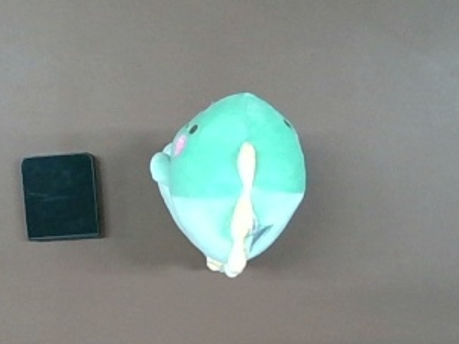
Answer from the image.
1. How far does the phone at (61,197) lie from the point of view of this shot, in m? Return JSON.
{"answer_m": 0.580}
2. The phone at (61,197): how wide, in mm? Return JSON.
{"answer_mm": 72}
